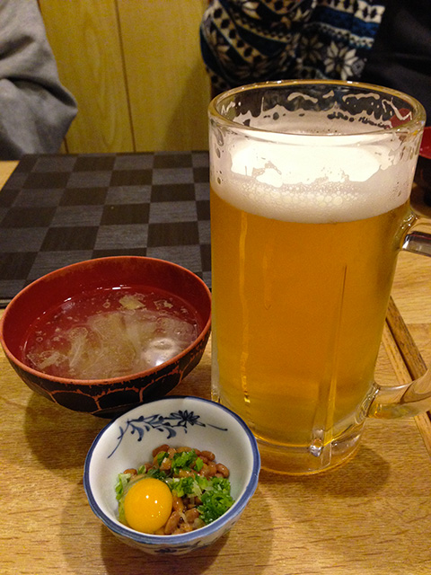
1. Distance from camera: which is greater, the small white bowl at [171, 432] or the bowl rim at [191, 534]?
The more distant is the small white bowl.
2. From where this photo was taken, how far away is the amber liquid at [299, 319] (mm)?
Around 397 millimetres.
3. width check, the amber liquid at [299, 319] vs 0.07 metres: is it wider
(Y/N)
Y
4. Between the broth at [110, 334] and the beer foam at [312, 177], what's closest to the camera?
Looks like the beer foam.
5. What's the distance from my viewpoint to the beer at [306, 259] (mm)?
The camera is 382 millimetres from the beer at [306, 259].
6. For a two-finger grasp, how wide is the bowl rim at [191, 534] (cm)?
8.2 centimetres
